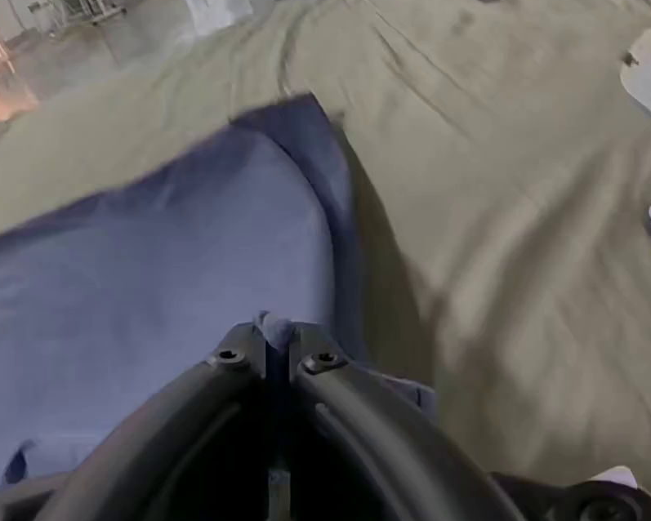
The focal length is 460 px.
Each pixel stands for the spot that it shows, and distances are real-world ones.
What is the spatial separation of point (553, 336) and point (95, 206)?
1.583 ft

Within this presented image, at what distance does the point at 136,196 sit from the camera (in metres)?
0.484

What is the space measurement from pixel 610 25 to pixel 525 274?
0.385 m

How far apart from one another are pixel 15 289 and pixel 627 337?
556 mm

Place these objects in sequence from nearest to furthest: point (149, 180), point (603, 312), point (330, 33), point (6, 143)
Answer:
point (603, 312)
point (149, 180)
point (330, 33)
point (6, 143)

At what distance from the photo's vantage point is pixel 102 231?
469mm

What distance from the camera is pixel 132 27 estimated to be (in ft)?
12.254

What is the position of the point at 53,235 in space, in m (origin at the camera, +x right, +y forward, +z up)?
(-0.322, 0.493, 0.015)

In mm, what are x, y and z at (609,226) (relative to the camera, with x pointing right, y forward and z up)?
(203, 296, 12)

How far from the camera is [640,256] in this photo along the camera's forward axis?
0.895ft

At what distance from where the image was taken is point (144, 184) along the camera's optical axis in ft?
1.612

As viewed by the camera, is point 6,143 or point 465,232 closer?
point 465,232

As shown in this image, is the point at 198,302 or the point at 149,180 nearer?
the point at 198,302

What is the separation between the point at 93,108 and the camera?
0.795 meters

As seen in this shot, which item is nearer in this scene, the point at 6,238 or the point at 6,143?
the point at 6,238

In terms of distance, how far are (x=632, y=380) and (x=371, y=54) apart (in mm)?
521

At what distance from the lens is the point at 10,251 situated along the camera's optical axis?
498 mm

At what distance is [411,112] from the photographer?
466 mm

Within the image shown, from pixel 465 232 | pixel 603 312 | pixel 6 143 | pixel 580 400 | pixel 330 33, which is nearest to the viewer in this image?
pixel 580 400

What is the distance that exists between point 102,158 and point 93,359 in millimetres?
380

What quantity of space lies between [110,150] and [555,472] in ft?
2.170

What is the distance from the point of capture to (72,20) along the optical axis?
518.0cm

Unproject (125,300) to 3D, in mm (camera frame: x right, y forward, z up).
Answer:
(-176, 392, -42)
